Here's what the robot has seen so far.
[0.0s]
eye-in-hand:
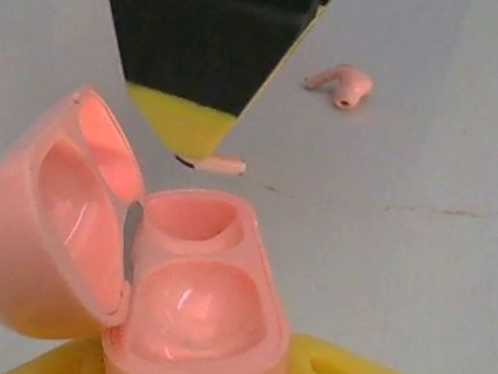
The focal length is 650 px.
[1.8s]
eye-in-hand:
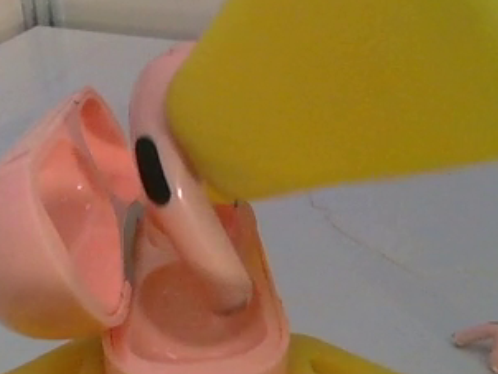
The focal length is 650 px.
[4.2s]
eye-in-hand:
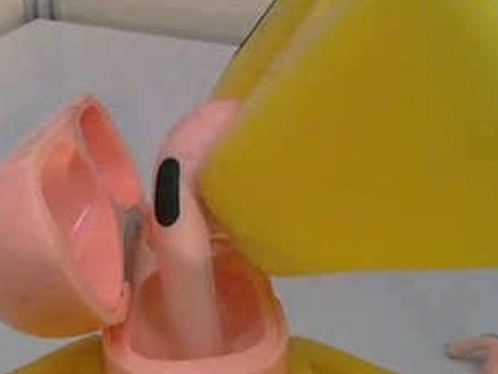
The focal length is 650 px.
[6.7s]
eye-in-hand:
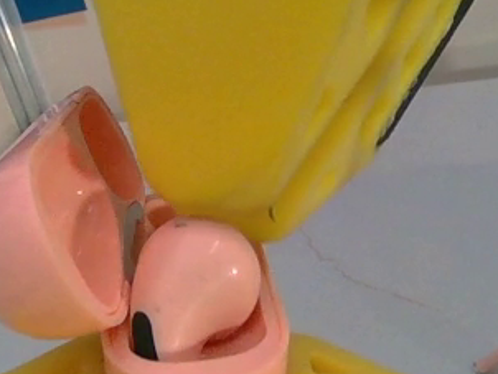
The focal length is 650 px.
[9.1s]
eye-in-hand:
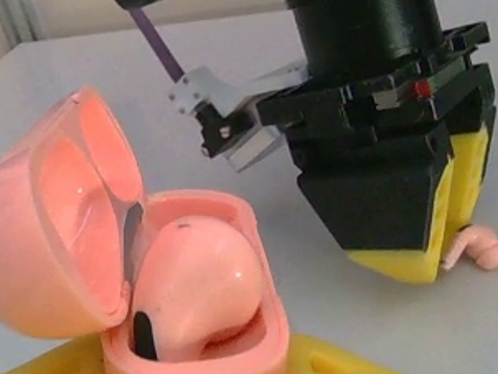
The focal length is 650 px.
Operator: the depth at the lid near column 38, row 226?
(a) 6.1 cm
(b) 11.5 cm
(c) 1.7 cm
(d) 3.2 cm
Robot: a
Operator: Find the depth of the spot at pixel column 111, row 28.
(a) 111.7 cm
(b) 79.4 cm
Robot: b
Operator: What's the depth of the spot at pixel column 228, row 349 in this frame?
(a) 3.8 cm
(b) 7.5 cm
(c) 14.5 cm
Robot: b
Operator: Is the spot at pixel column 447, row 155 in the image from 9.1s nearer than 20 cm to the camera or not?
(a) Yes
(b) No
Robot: b
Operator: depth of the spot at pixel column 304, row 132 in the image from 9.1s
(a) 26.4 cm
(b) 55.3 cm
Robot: a
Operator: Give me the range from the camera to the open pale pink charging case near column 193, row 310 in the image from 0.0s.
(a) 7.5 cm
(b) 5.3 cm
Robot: a
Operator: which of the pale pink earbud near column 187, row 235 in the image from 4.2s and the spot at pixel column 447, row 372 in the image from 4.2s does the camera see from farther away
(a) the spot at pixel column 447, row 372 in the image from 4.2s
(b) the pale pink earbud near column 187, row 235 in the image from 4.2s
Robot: a
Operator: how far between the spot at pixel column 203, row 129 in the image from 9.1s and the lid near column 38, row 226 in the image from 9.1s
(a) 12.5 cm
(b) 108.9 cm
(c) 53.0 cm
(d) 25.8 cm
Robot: d
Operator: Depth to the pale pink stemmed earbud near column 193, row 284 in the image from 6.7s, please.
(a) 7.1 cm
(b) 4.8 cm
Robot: a
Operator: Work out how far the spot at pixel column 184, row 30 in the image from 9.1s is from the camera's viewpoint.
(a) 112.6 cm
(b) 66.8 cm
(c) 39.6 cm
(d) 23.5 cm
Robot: b
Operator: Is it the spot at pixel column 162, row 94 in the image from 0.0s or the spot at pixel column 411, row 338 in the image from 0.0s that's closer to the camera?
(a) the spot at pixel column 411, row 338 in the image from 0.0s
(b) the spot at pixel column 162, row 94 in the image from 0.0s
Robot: b
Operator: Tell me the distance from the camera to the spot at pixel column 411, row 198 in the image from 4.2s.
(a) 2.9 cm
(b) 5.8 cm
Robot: b
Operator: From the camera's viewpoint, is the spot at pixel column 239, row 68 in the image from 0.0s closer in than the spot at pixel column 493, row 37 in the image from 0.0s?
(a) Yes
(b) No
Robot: a
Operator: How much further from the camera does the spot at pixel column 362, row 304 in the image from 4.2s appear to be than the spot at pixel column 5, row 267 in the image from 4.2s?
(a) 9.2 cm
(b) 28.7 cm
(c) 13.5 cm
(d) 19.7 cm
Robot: b
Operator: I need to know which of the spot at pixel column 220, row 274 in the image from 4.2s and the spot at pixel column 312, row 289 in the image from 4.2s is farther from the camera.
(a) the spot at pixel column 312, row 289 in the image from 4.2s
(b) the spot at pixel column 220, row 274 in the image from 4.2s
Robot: a
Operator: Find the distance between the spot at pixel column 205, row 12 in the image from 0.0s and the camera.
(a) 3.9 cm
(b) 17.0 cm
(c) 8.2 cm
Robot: b
